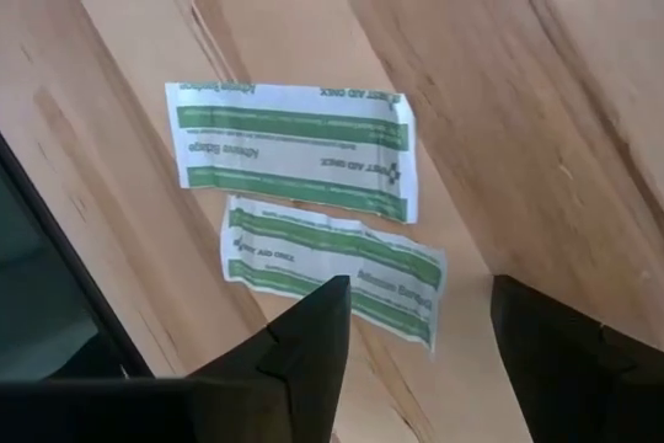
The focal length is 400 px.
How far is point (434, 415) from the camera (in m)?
0.133
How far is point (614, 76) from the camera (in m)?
0.083
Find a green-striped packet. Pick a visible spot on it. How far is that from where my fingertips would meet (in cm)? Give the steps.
Where the fingertips would meet: at (427, 289), depth ~ 10.9 cm
Green-striped packet: at (309, 143), depth ~ 11.8 cm
Forward = object depth - fingertip depth = 11.8 - 10.9 = 0.9 cm
Right of the fingertips ~ -3.4 cm
Down from the fingertips ~ -4.2 cm
Straight-line distance = sqrt(forward**2 + right**2 + down**2) = sqrt(0.9**2 + (-3.4)**2 + (-4.2)**2) = 5.5 cm
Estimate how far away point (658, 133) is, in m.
0.083
